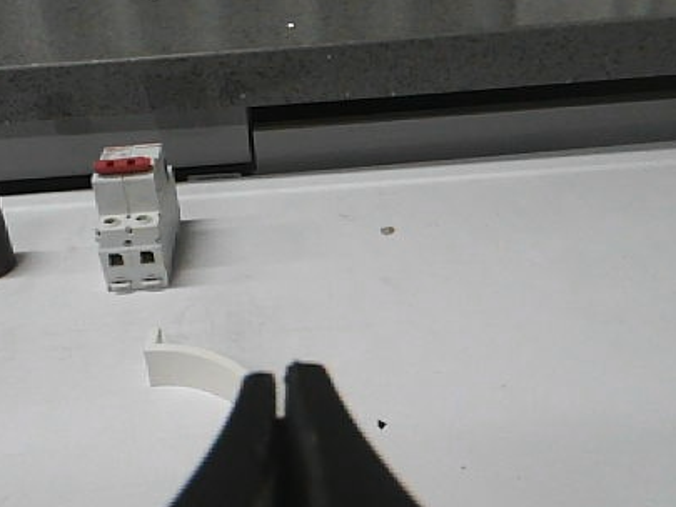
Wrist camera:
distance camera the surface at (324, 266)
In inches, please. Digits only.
19.1
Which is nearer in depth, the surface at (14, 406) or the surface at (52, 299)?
surface at (14, 406)
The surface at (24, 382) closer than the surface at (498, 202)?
yes
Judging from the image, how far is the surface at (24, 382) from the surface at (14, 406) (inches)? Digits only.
0.7
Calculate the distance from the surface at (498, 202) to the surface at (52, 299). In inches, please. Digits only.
11.1
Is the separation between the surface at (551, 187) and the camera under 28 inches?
yes
